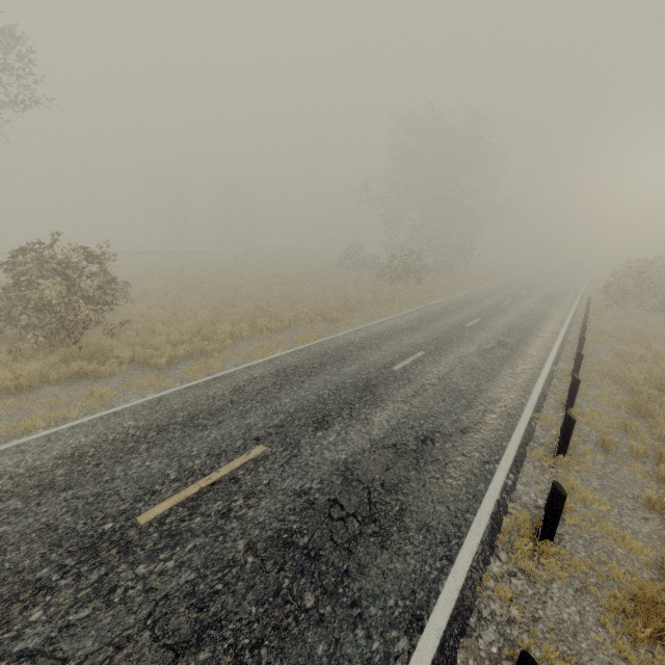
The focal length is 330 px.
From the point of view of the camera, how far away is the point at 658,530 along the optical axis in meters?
5.22

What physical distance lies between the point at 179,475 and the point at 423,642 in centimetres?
406

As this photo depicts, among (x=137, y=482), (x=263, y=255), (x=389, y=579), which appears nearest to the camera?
(x=389, y=579)

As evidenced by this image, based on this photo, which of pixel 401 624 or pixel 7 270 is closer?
pixel 401 624

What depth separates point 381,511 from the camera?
4996 mm

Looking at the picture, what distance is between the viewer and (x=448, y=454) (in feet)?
21.1

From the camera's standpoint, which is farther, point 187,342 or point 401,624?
point 187,342

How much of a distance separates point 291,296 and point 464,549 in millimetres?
17096

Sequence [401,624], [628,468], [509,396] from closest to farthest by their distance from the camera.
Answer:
[401,624] → [628,468] → [509,396]

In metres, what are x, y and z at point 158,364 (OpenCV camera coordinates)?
(-5.20, 0.95, 9.94)

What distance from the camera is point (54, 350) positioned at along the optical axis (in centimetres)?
1087

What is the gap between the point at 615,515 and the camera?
17.9 feet

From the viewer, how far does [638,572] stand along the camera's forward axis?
4531mm

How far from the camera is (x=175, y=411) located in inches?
290

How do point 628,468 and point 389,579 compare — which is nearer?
point 389,579

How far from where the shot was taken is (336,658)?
3.27m

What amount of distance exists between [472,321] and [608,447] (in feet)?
32.9

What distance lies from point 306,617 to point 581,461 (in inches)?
245

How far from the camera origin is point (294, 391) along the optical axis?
8.50 meters

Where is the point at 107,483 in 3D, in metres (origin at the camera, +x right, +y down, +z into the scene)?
(-3.51, 2.36, 5.18)

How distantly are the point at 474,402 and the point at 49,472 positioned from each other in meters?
8.82

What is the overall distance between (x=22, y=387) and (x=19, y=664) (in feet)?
25.1
